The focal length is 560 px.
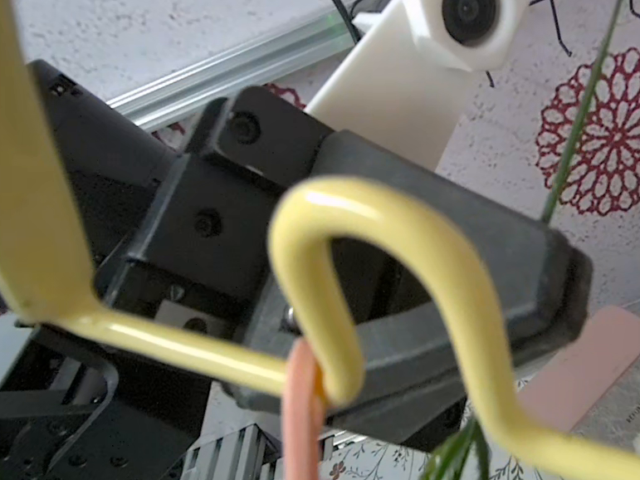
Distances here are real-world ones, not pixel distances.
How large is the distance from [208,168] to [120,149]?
2.42 inches

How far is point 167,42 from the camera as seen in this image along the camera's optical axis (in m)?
0.499

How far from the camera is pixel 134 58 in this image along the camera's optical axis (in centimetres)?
50.9

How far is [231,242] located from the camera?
14.9 centimetres

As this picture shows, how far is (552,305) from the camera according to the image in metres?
0.089

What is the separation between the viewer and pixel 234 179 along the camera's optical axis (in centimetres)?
15.0

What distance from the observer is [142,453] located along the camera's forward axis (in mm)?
233

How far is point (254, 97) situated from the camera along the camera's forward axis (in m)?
0.146

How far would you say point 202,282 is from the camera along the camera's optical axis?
147 mm

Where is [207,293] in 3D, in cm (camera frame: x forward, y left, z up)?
(15.2, 2.6, -1.2)

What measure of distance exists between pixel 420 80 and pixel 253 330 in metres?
0.089

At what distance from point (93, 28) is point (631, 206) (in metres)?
0.520

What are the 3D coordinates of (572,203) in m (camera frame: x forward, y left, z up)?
(0.541, -0.264, 0.036)

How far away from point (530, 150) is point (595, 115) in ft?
0.233

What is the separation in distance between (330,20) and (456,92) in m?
0.303

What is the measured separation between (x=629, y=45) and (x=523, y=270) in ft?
1.539

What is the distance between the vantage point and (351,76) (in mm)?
173

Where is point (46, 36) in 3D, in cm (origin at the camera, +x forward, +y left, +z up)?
(50.7, 20.6, 15.3)
